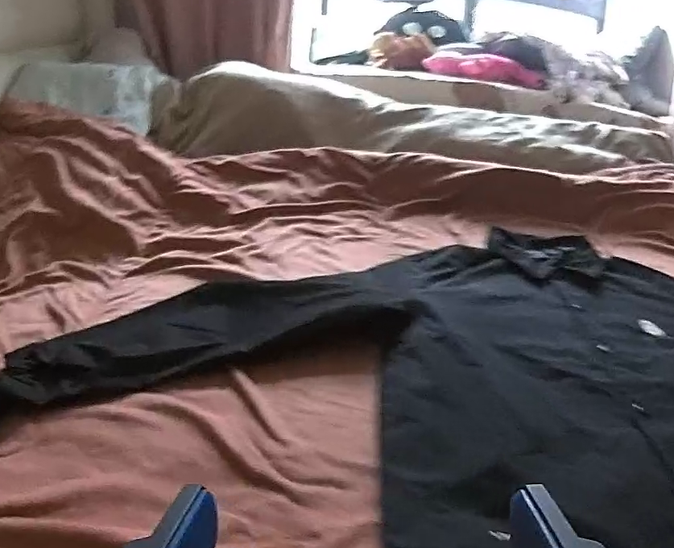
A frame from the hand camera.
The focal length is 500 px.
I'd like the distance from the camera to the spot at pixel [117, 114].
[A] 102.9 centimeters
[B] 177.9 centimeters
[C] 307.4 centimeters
A
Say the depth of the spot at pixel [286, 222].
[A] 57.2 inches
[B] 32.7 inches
B
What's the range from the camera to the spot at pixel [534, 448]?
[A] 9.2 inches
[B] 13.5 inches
B
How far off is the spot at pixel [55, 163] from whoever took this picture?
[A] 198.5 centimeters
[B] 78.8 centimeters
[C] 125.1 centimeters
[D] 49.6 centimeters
B
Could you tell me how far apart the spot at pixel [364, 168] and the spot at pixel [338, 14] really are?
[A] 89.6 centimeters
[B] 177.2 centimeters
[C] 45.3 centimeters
B
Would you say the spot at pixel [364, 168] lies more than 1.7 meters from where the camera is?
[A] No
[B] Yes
A
